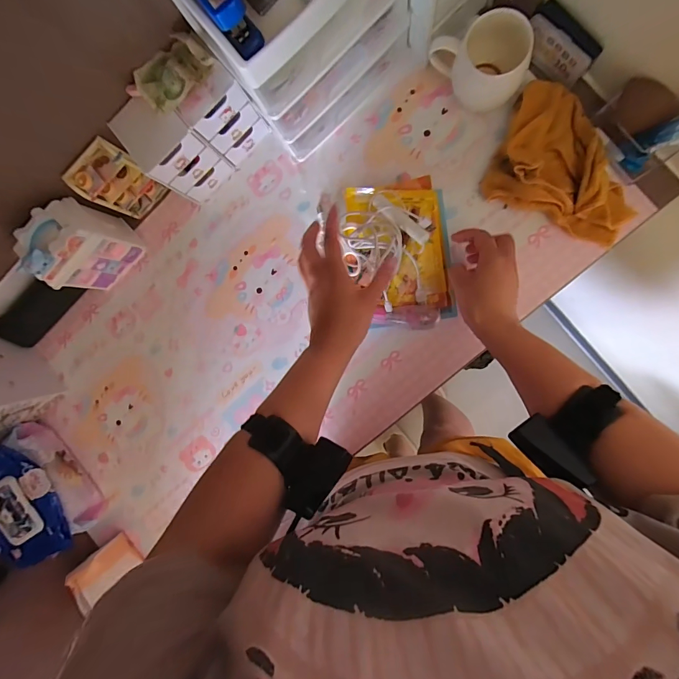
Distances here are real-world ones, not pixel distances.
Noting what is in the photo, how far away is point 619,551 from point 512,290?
0.925 ft

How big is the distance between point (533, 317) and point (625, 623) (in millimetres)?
1285

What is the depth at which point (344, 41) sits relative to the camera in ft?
1.405

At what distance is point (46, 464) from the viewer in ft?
1.958

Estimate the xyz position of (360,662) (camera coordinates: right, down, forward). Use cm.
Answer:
(0.9, 14.4, 17.0)

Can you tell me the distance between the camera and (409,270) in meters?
0.539

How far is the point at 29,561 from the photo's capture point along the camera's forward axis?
58.0cm

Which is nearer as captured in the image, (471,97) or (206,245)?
(471,97)

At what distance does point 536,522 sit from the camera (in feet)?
0.728

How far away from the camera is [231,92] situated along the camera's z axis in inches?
18.67

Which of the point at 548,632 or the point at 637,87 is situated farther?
the point at 637,87

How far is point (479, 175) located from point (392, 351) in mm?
277

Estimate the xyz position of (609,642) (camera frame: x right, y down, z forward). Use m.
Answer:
(0.115, 0.129, 0.163)

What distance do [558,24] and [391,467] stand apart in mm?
571

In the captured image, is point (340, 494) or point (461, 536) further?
point (340, 494)

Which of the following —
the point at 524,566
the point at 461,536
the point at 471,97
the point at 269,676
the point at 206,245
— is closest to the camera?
the point at 269,676

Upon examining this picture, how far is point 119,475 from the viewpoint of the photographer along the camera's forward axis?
0.653m

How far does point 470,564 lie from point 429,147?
524 millimetres

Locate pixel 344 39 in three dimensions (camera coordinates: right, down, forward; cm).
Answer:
(0.6, -33.4, 42.4)

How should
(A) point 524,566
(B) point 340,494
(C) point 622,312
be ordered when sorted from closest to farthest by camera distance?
(A) point 524,566
(B) point 340,494
(C) point 622,312

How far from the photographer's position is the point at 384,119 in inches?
21.72

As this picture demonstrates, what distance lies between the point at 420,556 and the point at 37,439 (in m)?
0.674

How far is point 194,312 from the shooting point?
0.613 meters
